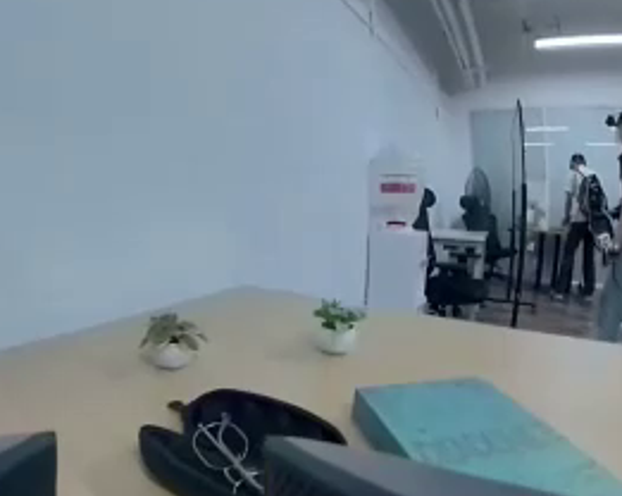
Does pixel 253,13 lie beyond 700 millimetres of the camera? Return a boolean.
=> true
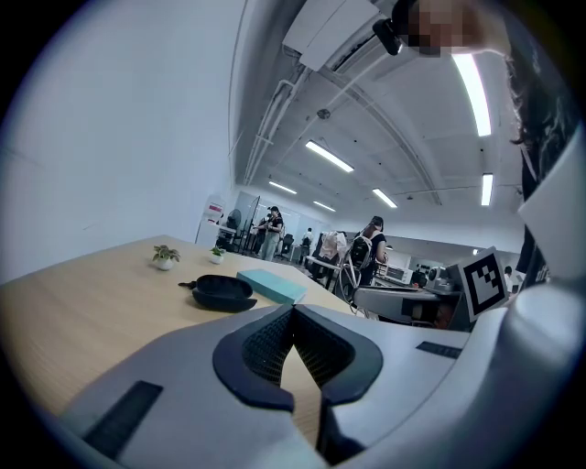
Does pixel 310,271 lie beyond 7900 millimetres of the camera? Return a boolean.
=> false
